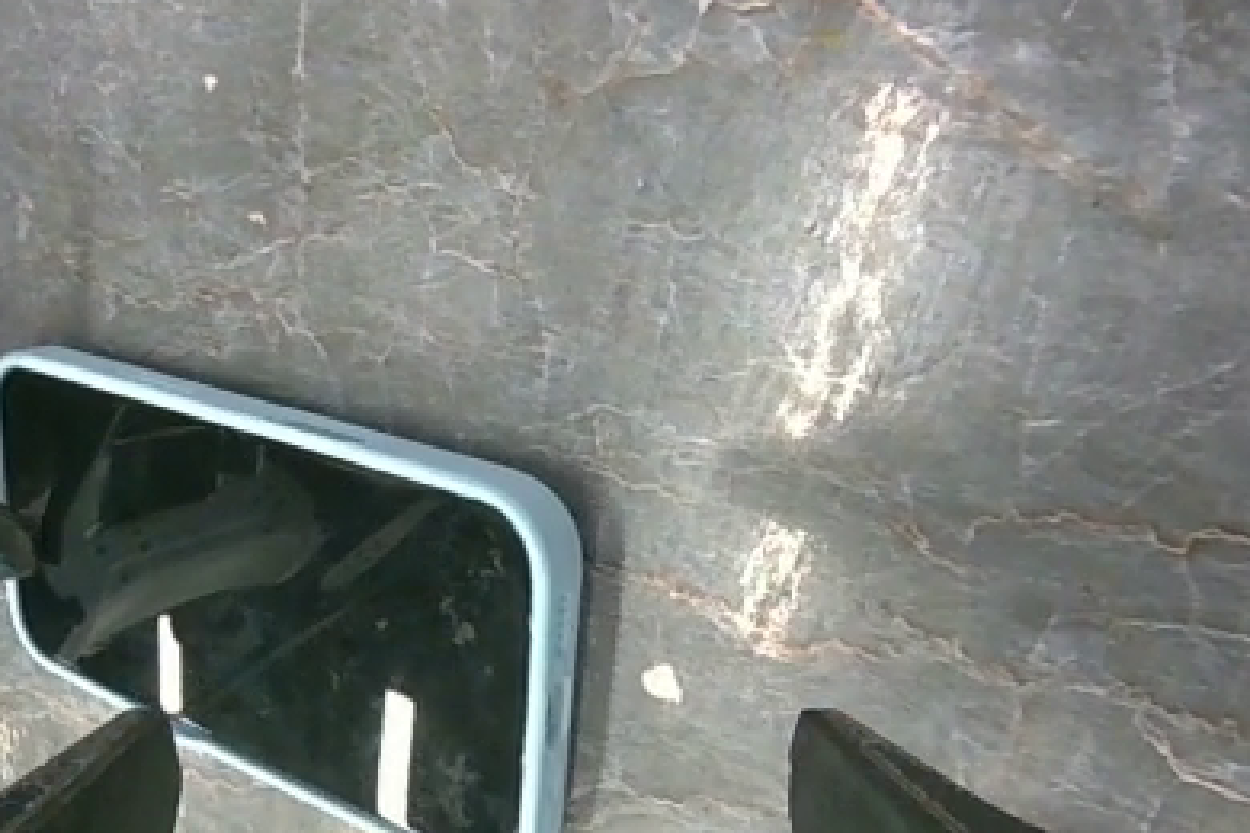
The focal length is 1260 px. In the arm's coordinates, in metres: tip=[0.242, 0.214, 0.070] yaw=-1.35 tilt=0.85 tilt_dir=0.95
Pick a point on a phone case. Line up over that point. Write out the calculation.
Phone case: at (546, 527)
Spot straight below the gripper: (715, 615)
Offset right in the image ≈ -0.025 m
Offset up in the image ≈ 0.012 m
Image right, in the arm's axes = (cos(yaw), sin(yaw)) = (cos(-1.35), sin(-1.35)) = (0.219, -0.976)
Image up, in the arm's axes = (-sin(yaw), cos(yaw)) = (0.976, 0.219)
Move = offset right · image right + offset up · image up = -0.025 · (0.219, -0.976) + 0.012 · (0.976, 0.219) = (0.006, 0.027) m
Target = tip + move = (0.242, 0.214) + (0.006, 0.027) = (0.248, 0.241) m
Length of the move = √(0.006² + 0.027²) = 0.028 m
Lined up to begin with (within 0.02 m)? 0.028 ≥ 0.02, so no
